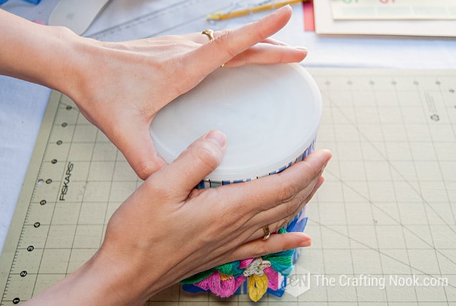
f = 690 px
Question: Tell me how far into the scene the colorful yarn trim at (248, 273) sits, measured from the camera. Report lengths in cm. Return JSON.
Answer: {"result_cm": 54.6}

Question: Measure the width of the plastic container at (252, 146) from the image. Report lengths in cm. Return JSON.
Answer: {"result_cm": 11.9}

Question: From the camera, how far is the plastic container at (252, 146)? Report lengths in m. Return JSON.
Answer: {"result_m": 0.488}

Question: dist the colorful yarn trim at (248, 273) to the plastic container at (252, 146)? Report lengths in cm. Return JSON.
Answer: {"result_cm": 11.5}

